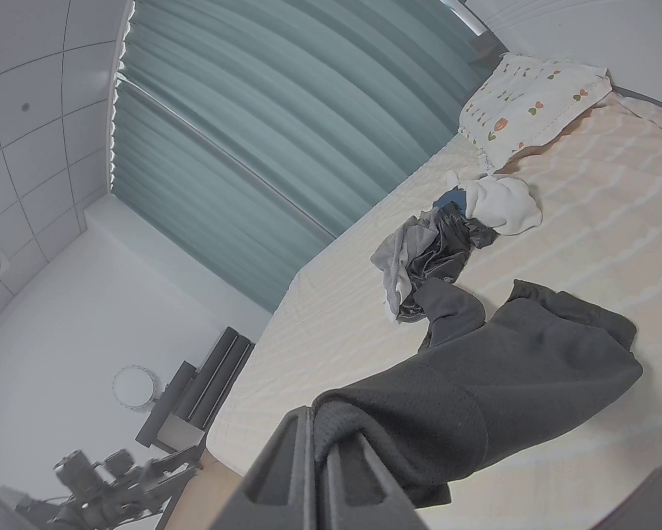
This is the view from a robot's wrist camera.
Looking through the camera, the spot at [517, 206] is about 43 cm away.
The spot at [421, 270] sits 58 cm from the camera.
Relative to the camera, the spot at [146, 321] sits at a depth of 254 cm.
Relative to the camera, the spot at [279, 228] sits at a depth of 226 cm.
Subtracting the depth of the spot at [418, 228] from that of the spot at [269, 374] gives 47 cm.
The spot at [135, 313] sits 249 cm from the camera.
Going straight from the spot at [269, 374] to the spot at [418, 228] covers 90 cm.
